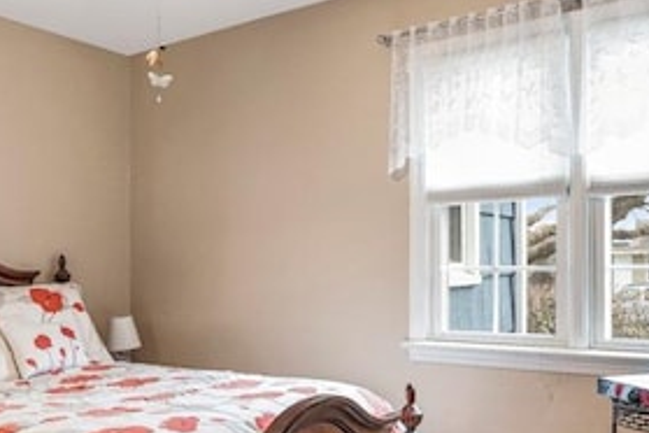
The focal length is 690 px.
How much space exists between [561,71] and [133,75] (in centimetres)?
263

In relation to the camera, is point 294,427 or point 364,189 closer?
point 294,427

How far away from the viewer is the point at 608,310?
2971 mm

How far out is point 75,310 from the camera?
343cm

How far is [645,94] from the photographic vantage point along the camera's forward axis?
2.85 meters

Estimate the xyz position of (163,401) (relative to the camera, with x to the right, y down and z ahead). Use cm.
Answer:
(-56, 64, 229)

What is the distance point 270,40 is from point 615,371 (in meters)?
2.37

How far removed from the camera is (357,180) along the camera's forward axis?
3507 millimetres

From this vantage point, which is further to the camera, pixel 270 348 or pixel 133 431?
pixel 270 348

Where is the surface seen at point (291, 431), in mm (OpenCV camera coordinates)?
(-102, 638, 1980)

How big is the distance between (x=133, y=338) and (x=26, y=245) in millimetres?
805

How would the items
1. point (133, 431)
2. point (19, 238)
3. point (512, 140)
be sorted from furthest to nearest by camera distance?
point (19, 238), point (512, 140), point (133, 431)

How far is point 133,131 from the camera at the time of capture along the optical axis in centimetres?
439

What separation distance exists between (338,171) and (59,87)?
5.74ft

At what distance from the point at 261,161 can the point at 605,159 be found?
172 cm

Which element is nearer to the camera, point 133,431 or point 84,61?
point 133,431

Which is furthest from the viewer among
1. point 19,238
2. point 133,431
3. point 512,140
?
point 19,238

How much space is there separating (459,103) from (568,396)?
4.47 ft

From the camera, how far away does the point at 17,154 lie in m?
3.70

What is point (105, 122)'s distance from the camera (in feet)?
13.9

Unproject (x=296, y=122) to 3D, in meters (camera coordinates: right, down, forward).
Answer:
(-0.17, -0.49, 3.72)

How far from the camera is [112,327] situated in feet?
12.7

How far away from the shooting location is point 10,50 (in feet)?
12.1
